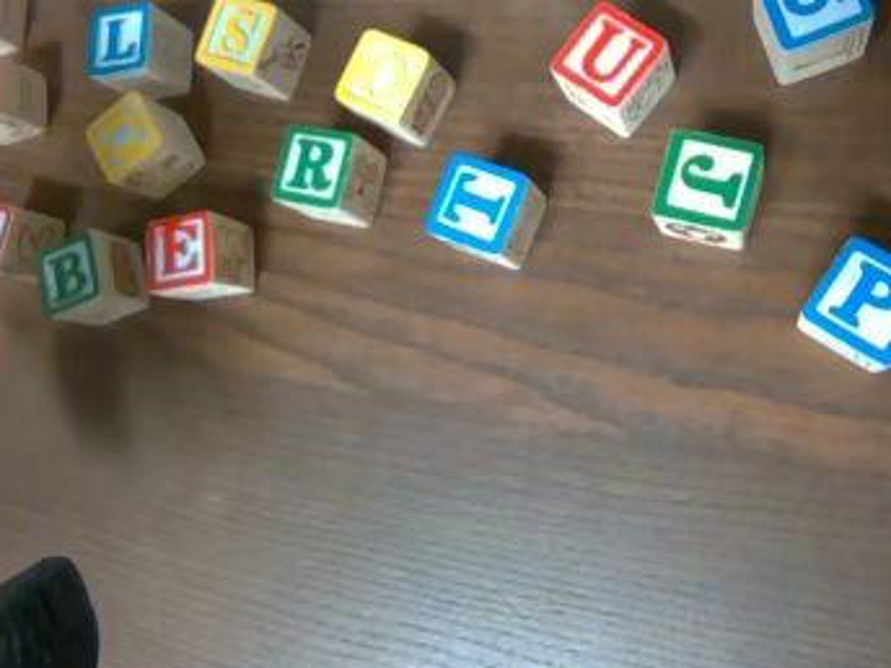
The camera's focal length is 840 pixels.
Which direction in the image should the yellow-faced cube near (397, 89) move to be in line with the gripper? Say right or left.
right

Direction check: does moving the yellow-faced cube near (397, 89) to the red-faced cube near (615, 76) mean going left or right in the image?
right

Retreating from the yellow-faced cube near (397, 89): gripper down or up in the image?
down

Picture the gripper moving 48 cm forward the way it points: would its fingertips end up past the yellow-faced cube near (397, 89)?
yes

